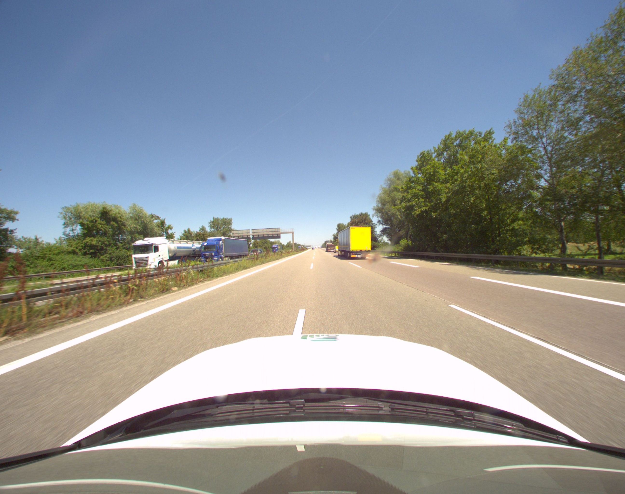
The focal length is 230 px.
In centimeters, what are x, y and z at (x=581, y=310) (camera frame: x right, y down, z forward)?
(588, 141, 519)

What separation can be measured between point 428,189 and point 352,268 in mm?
16542

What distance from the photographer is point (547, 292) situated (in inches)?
278

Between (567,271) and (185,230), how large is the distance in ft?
199

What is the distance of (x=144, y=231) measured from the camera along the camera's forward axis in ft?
132

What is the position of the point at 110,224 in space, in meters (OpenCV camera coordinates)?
(-30.53, -3.08, 34.58)

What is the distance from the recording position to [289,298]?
23.5 feet

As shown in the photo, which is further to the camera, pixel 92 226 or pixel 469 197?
pixel 92 226

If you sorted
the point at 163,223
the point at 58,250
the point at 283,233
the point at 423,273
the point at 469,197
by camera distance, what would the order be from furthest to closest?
the point at 283,233, the point at 163,223, the point at 58,250, the point at 469,197, the point at 423,273

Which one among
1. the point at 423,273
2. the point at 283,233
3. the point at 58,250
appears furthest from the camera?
the point at 283,233

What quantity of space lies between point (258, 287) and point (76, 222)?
39.8 m

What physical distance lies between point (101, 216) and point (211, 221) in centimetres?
4328

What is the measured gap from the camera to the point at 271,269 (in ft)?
59.6

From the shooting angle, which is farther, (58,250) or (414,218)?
(58,250)

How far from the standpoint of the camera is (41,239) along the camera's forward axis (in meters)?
25.8

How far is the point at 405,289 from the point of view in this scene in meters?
8.27

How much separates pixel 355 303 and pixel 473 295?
3.63m

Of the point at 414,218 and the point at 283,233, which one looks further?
the point at 283,233

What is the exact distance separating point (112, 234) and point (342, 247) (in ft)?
112

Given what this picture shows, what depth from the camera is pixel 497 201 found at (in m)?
16.6

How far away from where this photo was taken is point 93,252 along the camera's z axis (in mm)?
32784

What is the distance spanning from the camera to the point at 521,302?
6.00 meters

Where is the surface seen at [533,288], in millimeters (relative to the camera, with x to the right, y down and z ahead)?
(7169, 1393, 7720)
